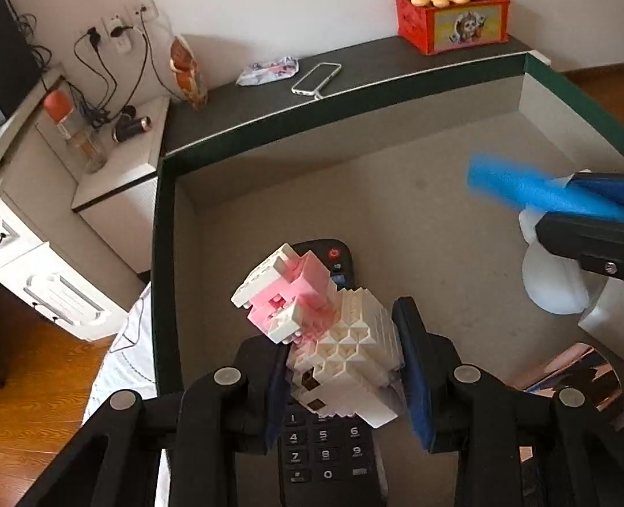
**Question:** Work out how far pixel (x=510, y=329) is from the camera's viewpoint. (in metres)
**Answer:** Approximately 0.155 m

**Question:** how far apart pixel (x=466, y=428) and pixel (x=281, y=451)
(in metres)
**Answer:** Approximately 0.096 m

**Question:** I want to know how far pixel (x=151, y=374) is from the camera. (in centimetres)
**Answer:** Approximately 18.6 cm

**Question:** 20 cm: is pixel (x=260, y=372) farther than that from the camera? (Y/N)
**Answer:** N

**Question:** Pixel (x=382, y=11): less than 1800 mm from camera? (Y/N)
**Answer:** Y

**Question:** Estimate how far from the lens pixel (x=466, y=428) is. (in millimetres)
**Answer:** Approximately 65 mm

